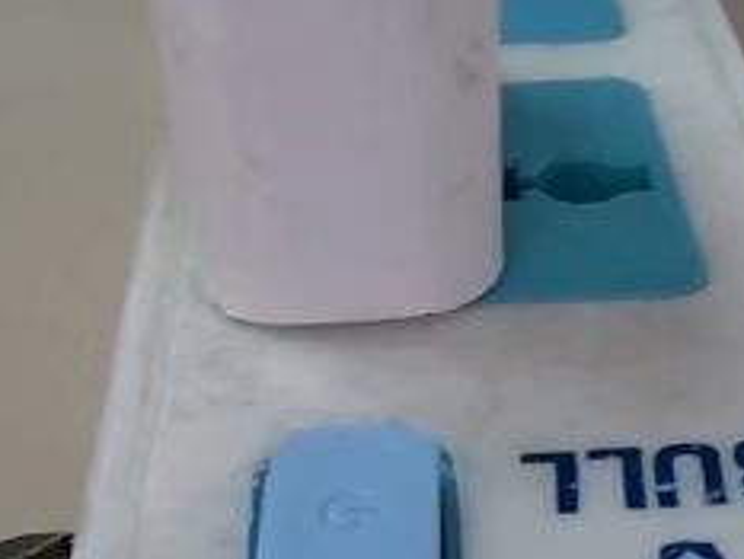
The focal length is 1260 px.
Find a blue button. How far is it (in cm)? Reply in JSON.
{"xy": [349, 551], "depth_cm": 7.2}
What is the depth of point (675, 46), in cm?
12.0
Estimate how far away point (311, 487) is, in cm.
7.5
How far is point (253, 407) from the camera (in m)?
0.085
